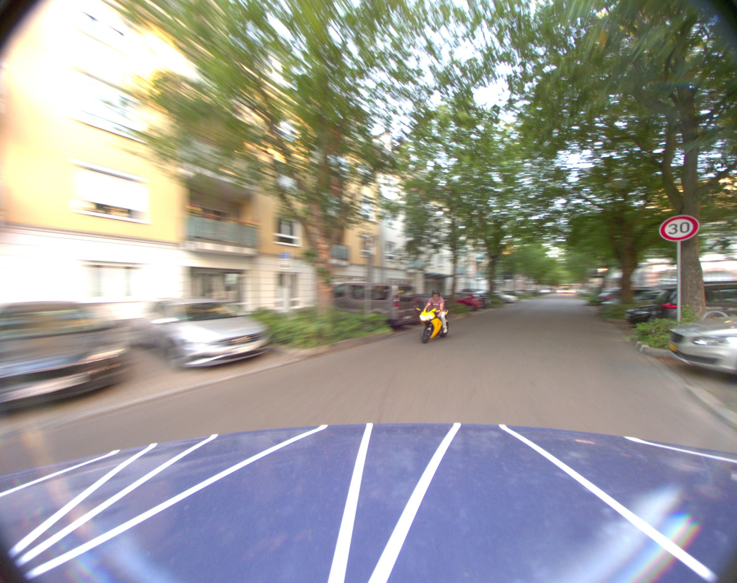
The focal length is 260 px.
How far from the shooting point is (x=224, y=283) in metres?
13.8

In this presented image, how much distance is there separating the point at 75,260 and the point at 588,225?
27084 mm

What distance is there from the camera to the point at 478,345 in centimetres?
825

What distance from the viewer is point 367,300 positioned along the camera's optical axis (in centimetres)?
946

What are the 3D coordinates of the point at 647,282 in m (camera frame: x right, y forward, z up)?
(36.71, 34.25, 1.62)

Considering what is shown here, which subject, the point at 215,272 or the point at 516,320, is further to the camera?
the point at 516,320

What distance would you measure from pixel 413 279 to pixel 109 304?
20.7m

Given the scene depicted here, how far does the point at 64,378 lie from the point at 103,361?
1.95 feet

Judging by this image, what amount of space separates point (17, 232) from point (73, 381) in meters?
6.82

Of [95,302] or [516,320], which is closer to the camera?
[95,302]

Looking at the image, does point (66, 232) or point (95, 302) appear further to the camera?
point (95, 302)

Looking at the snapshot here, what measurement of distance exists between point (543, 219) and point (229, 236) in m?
16.4

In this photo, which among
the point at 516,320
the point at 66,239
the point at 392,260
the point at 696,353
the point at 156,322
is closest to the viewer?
the point at 696,353

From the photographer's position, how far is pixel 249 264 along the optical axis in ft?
39.8

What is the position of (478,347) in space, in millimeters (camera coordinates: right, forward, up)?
(3381, 8023, -1642)

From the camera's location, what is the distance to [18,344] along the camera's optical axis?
478 cm

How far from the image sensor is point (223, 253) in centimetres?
1041

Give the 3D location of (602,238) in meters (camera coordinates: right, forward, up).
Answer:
(17.24, 19.19, 4.14)

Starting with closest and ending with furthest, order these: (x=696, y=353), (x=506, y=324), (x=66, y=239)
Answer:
(x=696, y=353) → (x=66, y=239) → (x=506, y=324)

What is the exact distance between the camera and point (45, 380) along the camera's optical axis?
11.7 ft

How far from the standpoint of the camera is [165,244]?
9.61 metres

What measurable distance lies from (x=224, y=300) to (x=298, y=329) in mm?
8974

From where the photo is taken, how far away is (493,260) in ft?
81.3
